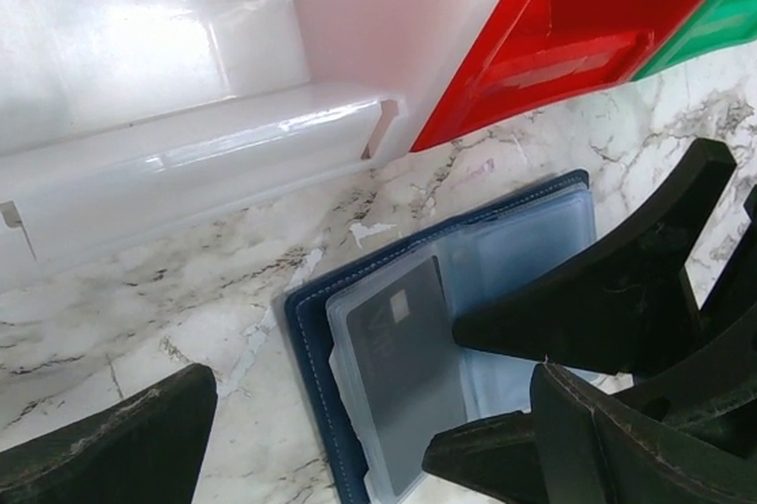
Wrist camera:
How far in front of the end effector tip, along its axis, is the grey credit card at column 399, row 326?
Approximately 0.054 m.
